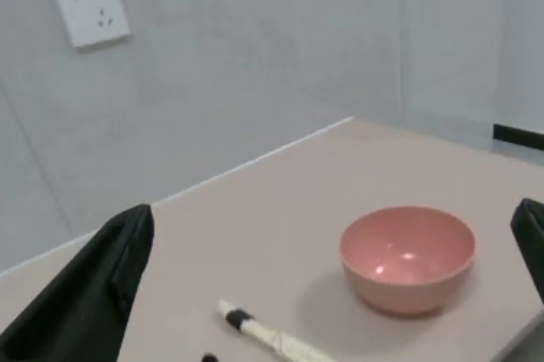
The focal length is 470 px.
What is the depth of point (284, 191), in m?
0.83
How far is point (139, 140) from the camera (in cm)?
77.0
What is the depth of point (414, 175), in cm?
81.1
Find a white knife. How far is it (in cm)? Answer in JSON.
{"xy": [309, 358], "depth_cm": 47.8}
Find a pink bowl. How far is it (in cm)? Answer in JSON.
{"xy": [406, 243], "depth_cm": 58.1}
